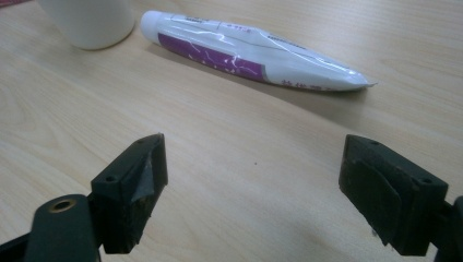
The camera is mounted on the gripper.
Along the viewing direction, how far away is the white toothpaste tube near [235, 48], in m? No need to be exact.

0.19m

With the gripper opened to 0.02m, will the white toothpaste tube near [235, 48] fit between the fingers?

No

